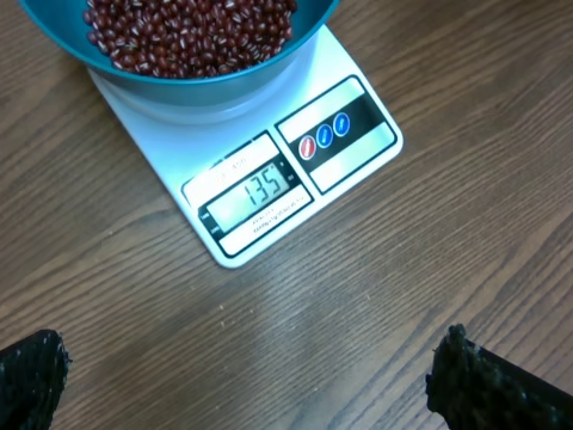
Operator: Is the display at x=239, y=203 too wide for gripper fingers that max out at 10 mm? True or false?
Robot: true
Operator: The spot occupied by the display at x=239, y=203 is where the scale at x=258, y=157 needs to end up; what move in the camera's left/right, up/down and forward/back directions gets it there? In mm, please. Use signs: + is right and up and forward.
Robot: [-12, -30, -3]
